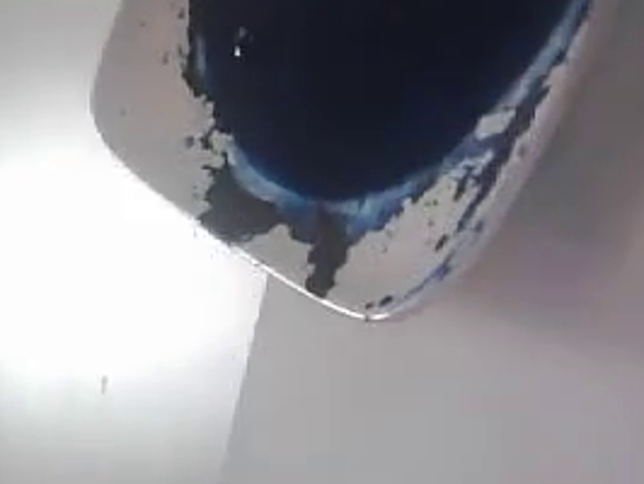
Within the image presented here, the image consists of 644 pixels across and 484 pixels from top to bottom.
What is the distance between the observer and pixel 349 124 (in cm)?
32.9

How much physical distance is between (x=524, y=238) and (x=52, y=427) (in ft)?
0.893

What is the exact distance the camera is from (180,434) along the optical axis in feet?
1.289

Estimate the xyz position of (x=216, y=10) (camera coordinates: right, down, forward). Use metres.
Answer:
(-0.035, -0.078, 0.404)

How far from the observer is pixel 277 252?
326mm

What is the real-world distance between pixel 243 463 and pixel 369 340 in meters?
0.068

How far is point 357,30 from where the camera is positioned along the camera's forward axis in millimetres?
336

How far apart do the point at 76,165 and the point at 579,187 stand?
30.1 centimetres

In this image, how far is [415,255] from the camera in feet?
0.920

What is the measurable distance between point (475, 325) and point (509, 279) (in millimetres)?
15

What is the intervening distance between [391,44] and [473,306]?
0.262ft

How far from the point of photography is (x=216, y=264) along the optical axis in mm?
395

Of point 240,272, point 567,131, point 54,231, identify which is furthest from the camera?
point 54,231

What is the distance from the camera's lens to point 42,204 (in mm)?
540

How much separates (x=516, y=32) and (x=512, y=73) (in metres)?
0.010

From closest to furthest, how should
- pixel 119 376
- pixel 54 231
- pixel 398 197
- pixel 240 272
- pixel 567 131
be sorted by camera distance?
1. pixel 567 131
2. pixel 398 197
3. pixel 240 272
4. pixel 119 376
5. pixel 54 231

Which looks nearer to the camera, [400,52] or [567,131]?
[567,131]

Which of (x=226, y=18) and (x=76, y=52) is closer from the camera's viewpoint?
(x=226, y=18)

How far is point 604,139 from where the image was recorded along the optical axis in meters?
0.259

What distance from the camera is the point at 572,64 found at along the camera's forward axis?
9.75 inches

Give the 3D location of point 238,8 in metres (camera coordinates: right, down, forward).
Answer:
(-0.027, -0.076, 0.392)

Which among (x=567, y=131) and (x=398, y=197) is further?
(x=398, y=197)

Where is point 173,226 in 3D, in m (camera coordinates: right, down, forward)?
(-0.053, -0.006, 0.428)
